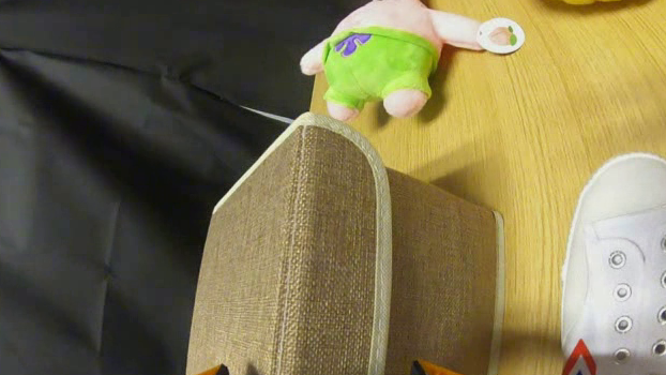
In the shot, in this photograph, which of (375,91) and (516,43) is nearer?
(516,43)

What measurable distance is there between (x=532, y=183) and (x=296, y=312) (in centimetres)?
22.8

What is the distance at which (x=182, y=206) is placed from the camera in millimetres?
905

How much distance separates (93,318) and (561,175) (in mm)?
988

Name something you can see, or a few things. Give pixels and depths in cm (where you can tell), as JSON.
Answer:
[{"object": "round wooden table", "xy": [544, 114], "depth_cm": 26.0}, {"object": "white sneaker", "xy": [637, 287]}, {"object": "storage box", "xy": [309, 287]}]

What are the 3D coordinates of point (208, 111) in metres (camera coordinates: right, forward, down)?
(-0.374, 1.006, -0.272)

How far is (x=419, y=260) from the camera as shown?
0.683 ft

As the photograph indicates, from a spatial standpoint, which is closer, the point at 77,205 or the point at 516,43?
the point at 516,43

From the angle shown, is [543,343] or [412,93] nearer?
[543,343]

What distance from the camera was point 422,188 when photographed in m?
0.233

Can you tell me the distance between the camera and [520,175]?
10.67 inches

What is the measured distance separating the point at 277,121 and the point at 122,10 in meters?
0.652

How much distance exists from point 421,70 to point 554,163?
7.37 inches

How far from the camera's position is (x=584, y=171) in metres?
0.216

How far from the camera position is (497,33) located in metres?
0.316

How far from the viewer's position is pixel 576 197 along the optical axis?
216mm

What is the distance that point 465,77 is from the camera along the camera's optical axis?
36.0 cm

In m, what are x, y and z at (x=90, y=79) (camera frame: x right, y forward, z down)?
(-0.730, 0.847, -0.407)
